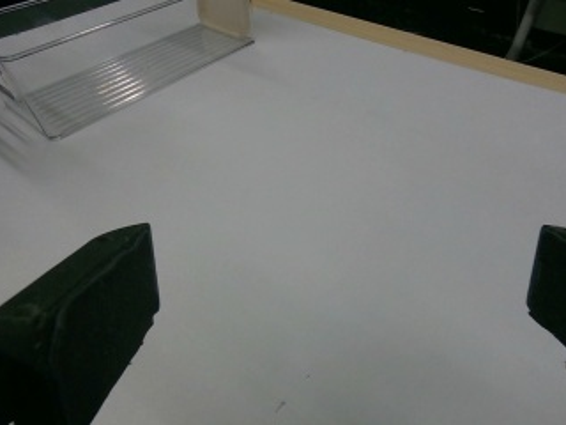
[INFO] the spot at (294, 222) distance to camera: 262 mm
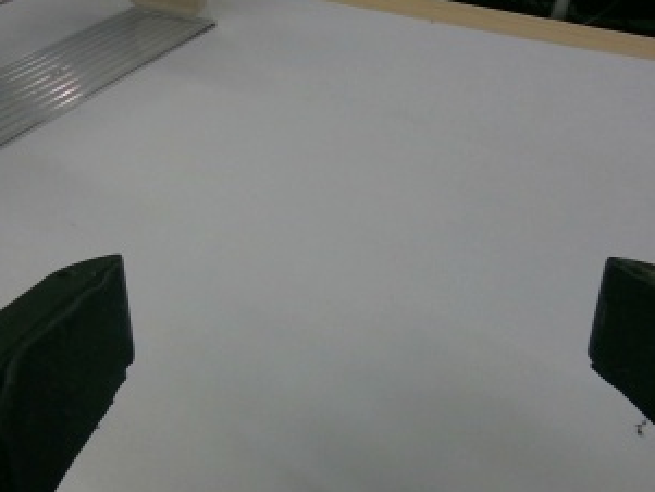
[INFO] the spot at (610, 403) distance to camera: 165 mm
